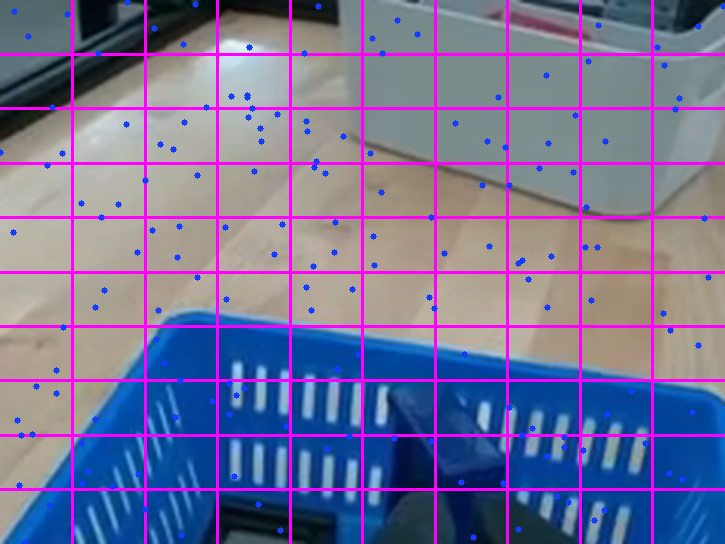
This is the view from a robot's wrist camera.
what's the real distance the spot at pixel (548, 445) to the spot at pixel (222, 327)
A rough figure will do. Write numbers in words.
Ten centimetres
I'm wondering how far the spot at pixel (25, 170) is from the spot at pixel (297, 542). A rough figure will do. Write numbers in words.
Thirty-one centimetres
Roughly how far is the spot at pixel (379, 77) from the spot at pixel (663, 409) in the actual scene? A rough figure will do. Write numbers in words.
Thirty centimetres
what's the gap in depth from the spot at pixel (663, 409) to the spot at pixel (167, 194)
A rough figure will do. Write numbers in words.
Twenty-three centimetres
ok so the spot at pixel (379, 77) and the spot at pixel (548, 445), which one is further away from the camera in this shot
The spot at pixel (379, 77)
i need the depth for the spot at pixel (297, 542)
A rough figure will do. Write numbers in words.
Twenty-six centimetres
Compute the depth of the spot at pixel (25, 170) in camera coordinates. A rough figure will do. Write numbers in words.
Fifty centimetres
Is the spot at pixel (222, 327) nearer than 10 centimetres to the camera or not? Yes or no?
No
